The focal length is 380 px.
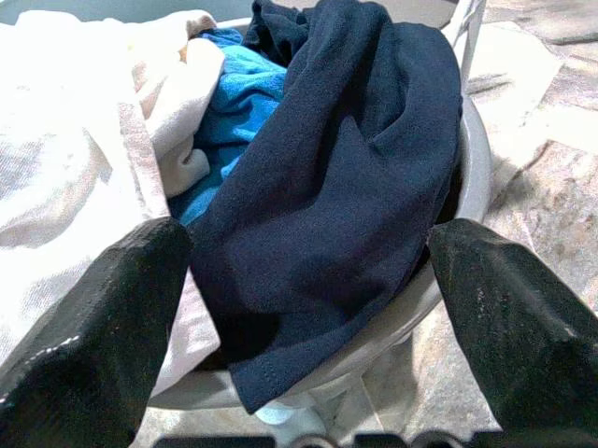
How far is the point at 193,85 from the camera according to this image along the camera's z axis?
0.166 m

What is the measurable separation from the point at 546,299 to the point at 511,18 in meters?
1.441

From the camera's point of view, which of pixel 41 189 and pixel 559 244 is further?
pixel 559 244

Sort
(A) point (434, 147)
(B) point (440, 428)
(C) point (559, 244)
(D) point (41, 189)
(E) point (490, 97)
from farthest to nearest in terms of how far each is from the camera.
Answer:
(E) point (490, 97), (C) point (559, 244), (B) point (440, 428), (A) point (434, 147), (D) point (41, 189)

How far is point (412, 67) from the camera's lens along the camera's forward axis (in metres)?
0.186

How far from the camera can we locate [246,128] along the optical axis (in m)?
0.173

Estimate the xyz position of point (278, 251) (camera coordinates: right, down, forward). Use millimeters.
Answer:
(-8, 12, 141)

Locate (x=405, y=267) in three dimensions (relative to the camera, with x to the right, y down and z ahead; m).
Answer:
(0.042, 0.019, 0.152)

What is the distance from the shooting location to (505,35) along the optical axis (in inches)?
45.00

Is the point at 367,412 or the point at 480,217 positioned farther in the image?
the point at 367,412

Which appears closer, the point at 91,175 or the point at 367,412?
the point at 91,175

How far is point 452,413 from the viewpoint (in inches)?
24.68

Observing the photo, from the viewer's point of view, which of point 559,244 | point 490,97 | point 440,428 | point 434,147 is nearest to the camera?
point 434,147

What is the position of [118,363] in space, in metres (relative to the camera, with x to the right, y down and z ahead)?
(-0.032, 0.025, 0.066)

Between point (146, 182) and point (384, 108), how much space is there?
0.359 feet

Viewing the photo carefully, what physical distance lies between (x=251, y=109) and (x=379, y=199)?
7.4 centimetres

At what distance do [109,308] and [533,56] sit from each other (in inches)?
52.15

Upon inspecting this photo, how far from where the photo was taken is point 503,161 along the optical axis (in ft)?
2.937

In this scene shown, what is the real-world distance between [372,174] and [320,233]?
0.034 metres

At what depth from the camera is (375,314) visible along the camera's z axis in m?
0.148

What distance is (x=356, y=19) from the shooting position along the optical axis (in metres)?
0.178

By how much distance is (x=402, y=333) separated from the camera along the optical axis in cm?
15.5

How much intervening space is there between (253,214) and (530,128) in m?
1.020
